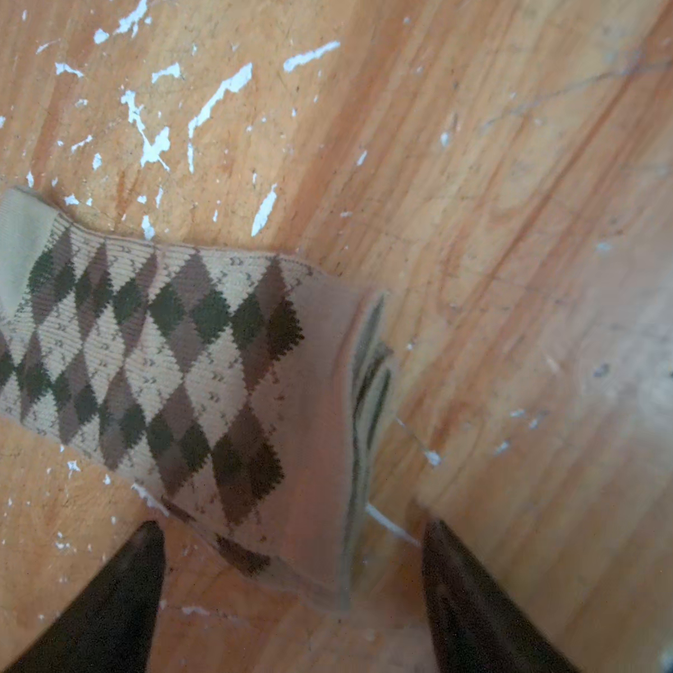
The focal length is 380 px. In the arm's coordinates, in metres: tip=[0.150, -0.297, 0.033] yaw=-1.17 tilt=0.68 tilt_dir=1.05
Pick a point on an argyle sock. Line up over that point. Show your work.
Argyle sock: pixel (113, 344)
Where the gripper would land: (300, 523)
Offset right in the image ≈ -0.078 m
Offset up in the image ≈ 0.047 m
Image right, in the arm's axes = (cos(yaw), sin(yaw)) = (cos(-1.17), sin(-1.17)) = (0.390, -0.921)
Image up, in the arm's axes = (-sin(yaw), cos(yaw)) = (0.921, 0.390)
Move = offset right * image right + offset up * image up = -0.078 * (0.390, -0.921) + 0.047 * (0.921, 0.390) = (0.013, 0.090) m
Target = tip + move = (0.150, -0.297) + (0.013, 0.090) = (0.163, -0.207) m
Distance to move = sqrt(0.013^2 + 0.090^2) = 0.091 m
Lined up already (within 0.02 m)? 0.091 >= 0.02, so no
